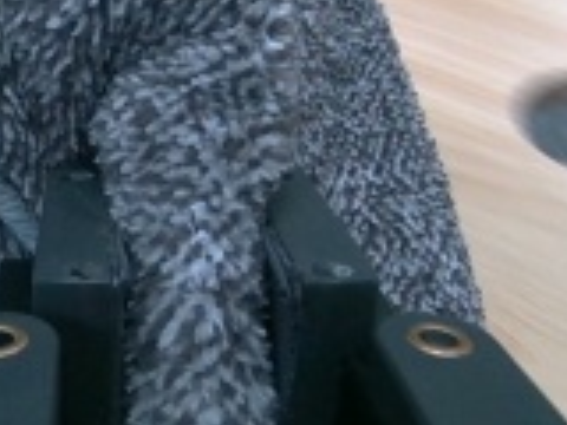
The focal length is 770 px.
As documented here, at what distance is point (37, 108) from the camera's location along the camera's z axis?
90mm

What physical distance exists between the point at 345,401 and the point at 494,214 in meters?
0.237

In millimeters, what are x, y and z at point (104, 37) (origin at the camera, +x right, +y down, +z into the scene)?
(-21, -21, 90)

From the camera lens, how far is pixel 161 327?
0.260 feet

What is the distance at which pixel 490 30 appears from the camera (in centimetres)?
36.1

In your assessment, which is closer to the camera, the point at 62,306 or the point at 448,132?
the point at 62,306

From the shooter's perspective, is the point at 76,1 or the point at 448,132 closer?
the point at 76,1

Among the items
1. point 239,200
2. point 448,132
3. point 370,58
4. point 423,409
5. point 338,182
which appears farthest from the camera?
point 448,132

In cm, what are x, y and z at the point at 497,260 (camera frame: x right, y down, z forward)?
(7.3, 1.6, 29.5)

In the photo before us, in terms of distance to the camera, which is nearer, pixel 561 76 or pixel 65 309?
pixel 65 309

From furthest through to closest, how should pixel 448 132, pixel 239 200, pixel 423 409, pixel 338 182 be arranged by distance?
pixel 448 132 → pixel 338 182 → pixel 239 200 → pixel 423 409

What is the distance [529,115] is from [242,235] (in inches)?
10.70

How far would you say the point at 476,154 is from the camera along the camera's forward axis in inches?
12.65

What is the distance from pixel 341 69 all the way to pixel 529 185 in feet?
0.590

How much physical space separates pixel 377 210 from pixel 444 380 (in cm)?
6.3

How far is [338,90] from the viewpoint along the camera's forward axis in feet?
0.487

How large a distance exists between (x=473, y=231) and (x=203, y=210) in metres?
0.228

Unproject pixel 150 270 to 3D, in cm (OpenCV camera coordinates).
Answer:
(-1.4, 0.6, 8.2)

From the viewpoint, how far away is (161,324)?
0.079 meters

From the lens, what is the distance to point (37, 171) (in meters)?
0.092

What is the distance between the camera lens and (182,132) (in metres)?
0.089

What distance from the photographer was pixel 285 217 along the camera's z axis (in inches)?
3.51
